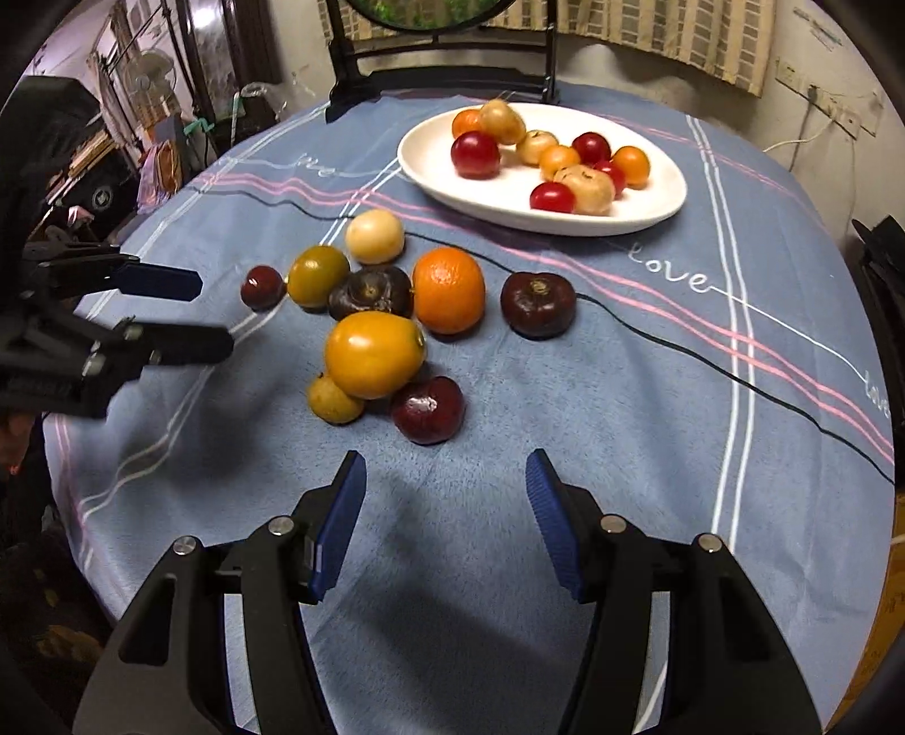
Q: To start with the leftmost of the two items in the image, which should the arm pick up, the big yellow fruit seen at (375, 350) or the dark purple fruit seen at (535, 302)?
A: the big yellow fruit
Q: From the viewpoint of someone looking back toward the camera, is the big yellow fruit seen at (375, 350) right of the dark purple fruit seen at (535, 302)?
A: yes
